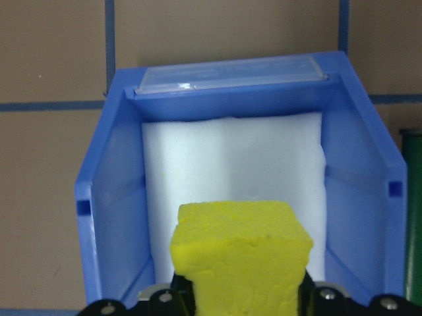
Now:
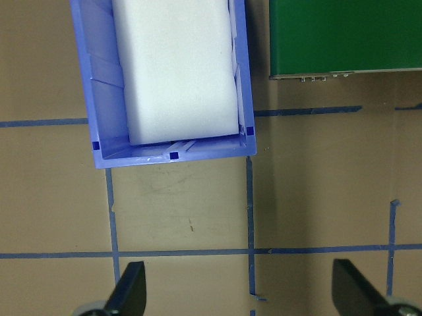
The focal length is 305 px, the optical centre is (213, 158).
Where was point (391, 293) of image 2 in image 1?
out of view
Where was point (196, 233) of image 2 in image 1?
out of view
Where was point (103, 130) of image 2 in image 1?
out of view
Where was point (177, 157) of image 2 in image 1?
out of view
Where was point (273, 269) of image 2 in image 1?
out of view
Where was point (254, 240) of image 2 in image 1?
out of view
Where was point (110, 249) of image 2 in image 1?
out of view
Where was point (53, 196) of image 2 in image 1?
out of view
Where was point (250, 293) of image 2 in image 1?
out of view
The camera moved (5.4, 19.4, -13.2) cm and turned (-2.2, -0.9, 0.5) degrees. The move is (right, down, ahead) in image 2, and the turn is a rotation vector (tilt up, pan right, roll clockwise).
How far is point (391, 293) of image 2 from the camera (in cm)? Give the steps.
Match in image 1: out of view, so can't triangulate
Estimated depth ≈ 53.5 cm
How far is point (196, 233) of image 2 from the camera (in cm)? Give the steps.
Match in image 1: out of view, so can't triangulate
Estimated depth ≈ 53.7 cm
